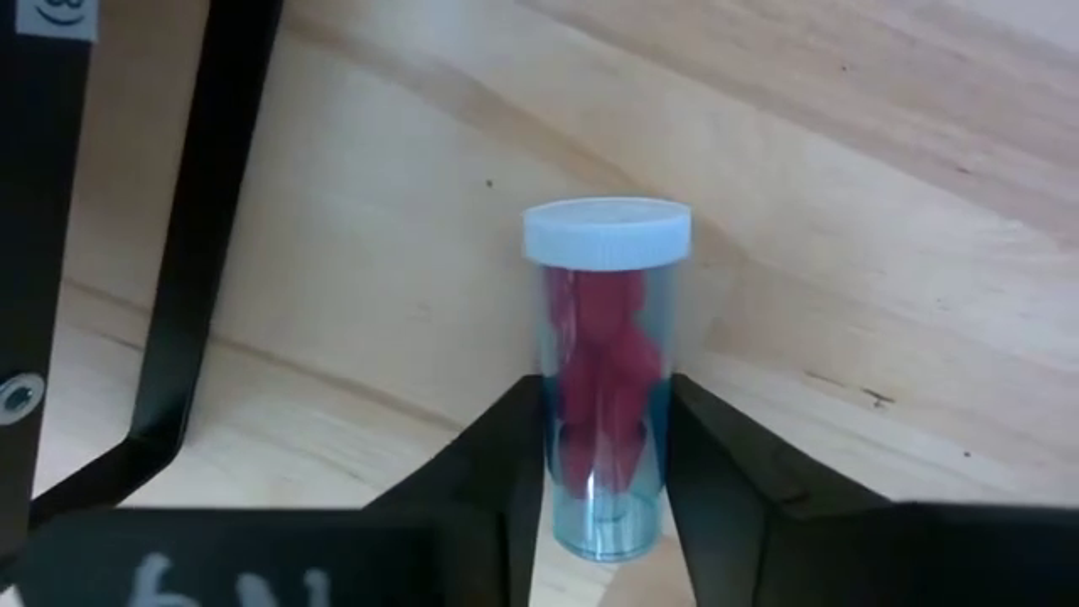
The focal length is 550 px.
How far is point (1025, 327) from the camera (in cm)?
10.5
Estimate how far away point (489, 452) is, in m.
0.07
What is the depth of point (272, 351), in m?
0.11
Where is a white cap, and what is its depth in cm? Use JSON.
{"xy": [609, 231], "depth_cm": 8.3}
